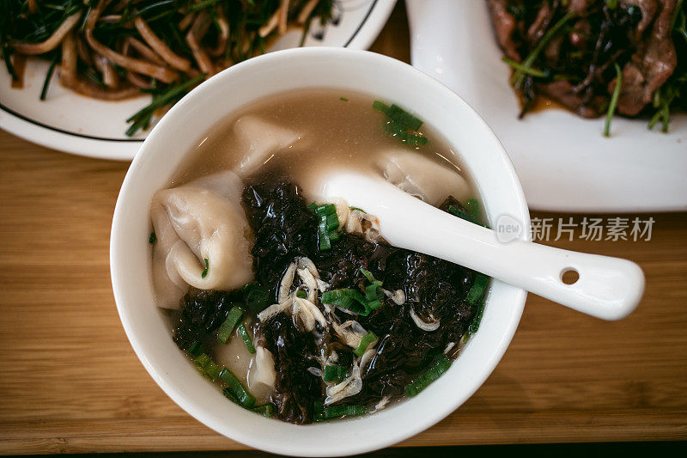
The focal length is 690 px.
**Any idea how wide the white bowl is in millimeters?**
around 168 mm

**What is the true 3D distance from the white bowl near (192, 131) to the white ceramic spoon near (489, 253) in millimeters?**
around 135 mm

**How far away from the viewer does the white ceramic spoon sit in millimeters?**
around 274 mm

**Can you estimate how long the white ceramic spoon is in millimeters?**
around 130 mm

**depth from camera for the white bowl
I need it in millimeters.**
around 297 mm

